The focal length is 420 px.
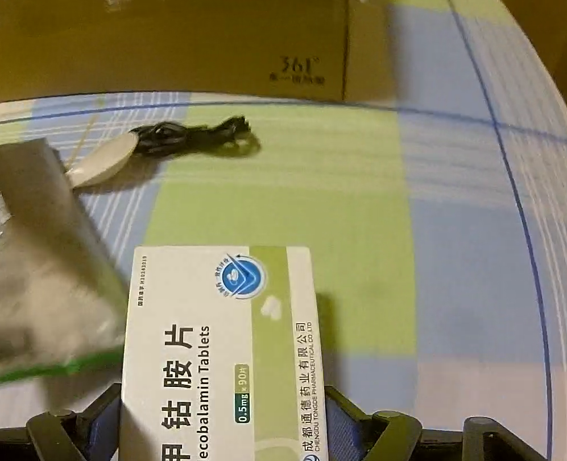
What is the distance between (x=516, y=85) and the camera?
306 mm

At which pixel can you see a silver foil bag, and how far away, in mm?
(36, 263), 172 mm

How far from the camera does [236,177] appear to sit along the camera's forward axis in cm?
25.2

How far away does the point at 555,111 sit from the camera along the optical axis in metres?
0.29

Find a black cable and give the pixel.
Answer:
[195,138]

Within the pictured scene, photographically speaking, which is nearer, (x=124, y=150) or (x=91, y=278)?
(x=91, y=278)

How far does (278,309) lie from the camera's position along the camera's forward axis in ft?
0.45

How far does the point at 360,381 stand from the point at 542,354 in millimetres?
101

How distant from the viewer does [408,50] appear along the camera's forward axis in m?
0.33

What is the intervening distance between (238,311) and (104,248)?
0.13m

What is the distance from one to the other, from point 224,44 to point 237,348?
0.675 feet

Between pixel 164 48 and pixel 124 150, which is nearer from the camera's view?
pixel 124 150

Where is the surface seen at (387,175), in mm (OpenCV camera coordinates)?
(63, -34, 250)

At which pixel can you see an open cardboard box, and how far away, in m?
[155,12], 0.239 m

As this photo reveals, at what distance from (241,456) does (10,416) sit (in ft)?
0.47

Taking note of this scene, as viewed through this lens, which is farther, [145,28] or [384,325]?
[145,28]

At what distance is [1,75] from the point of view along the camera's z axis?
0.958 feet

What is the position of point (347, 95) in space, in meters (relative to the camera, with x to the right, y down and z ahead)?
(0.047, -0.096, 0.291)

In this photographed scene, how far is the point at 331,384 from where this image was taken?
0.18 metres

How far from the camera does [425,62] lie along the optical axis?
316 millimetres
